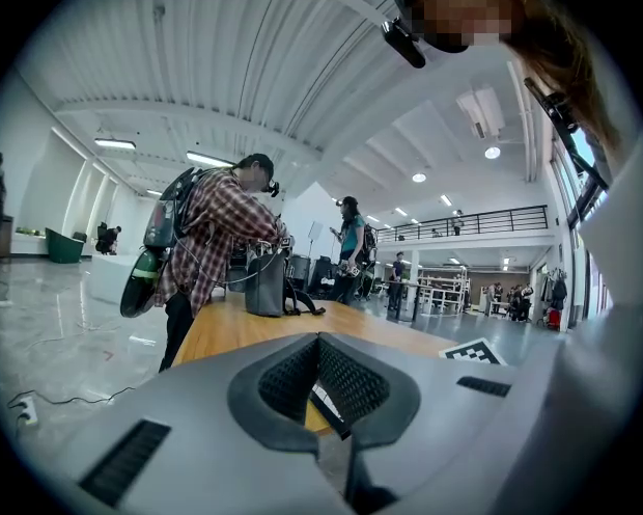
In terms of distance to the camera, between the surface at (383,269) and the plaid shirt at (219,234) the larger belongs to the surface at (383,269).
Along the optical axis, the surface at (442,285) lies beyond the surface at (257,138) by 2.64 m.
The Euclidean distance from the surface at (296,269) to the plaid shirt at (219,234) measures 3.10 m.
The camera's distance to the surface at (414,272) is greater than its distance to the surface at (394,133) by 2.74 m.
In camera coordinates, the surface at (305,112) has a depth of 1.68 m.
